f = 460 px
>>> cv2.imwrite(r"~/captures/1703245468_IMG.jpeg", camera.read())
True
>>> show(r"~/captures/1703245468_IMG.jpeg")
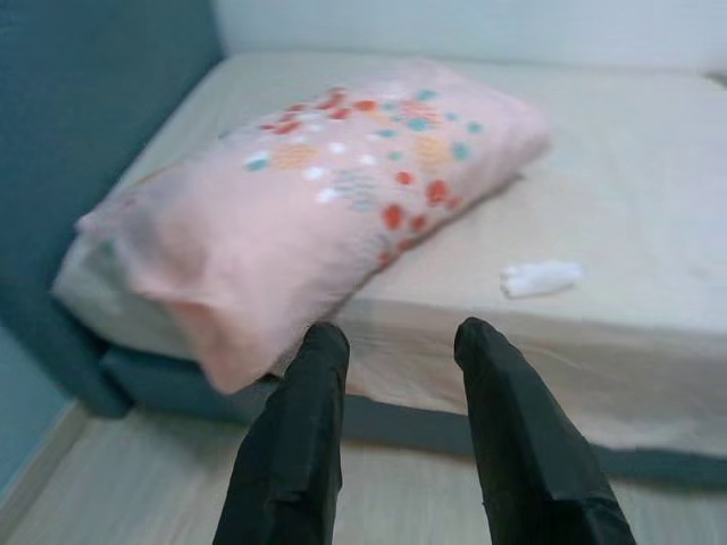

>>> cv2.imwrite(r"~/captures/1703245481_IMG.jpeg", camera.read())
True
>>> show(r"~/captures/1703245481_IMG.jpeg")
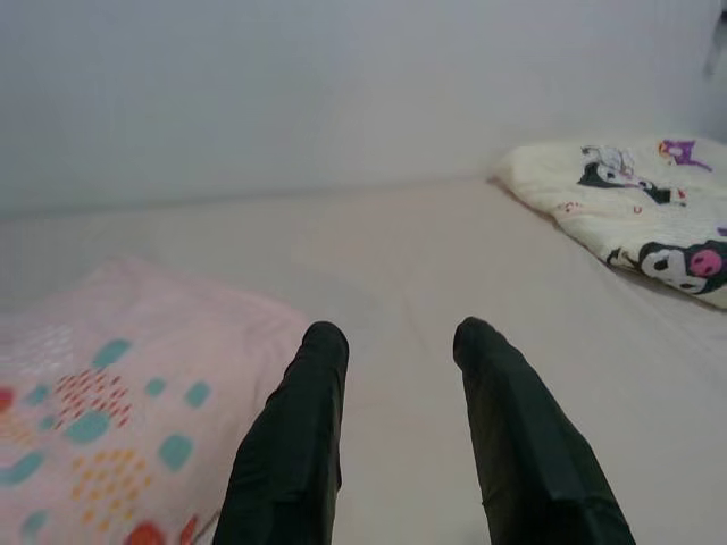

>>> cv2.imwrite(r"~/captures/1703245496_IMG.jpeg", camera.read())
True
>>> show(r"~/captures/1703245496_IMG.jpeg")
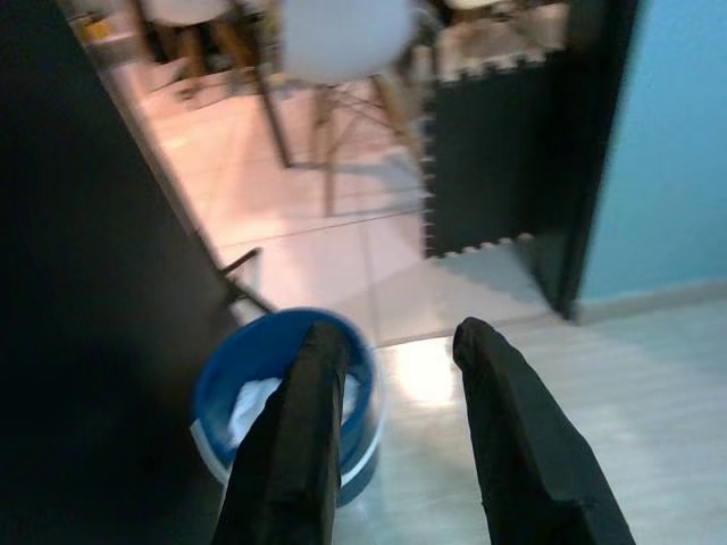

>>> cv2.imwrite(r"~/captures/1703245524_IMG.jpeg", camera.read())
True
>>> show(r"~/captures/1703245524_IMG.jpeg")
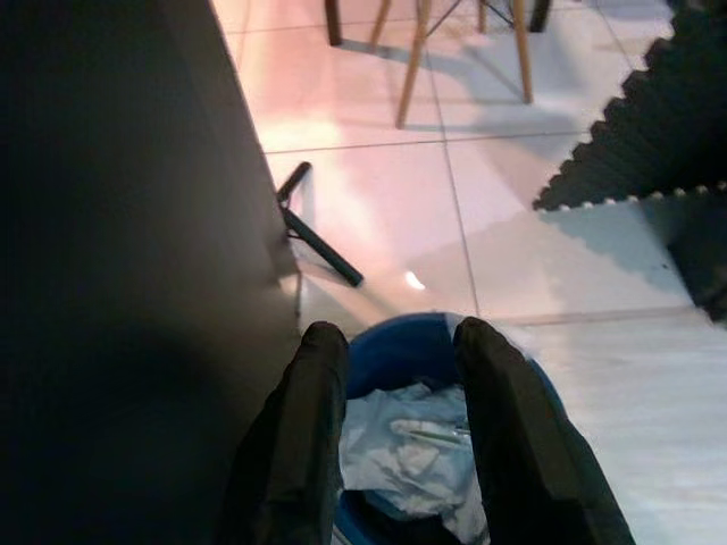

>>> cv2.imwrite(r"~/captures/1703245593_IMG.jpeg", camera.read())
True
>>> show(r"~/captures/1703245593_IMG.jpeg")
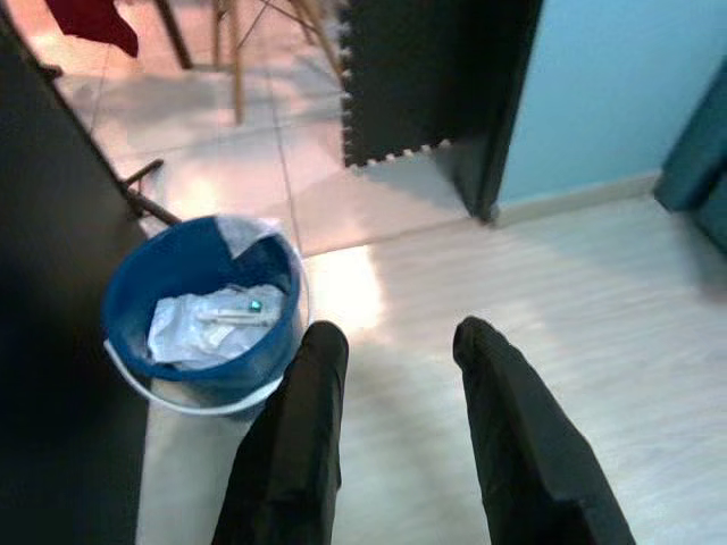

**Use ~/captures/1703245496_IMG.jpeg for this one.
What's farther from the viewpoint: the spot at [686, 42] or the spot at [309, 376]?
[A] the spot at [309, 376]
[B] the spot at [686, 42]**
B

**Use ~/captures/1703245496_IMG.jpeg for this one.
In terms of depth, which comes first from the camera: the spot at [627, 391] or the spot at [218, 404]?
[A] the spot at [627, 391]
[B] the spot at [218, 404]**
B

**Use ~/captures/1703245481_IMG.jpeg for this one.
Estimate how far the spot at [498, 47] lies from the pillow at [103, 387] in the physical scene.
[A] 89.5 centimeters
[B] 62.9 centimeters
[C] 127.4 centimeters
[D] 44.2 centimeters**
A

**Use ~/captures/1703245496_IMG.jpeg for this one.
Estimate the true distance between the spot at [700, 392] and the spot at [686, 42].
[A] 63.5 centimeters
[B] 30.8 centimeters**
A

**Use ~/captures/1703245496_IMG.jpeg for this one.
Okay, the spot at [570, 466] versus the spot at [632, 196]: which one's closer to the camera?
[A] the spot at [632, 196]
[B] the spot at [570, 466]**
B

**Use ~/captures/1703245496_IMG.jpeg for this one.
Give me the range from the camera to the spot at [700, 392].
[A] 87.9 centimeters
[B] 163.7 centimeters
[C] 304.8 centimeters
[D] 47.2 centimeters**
A

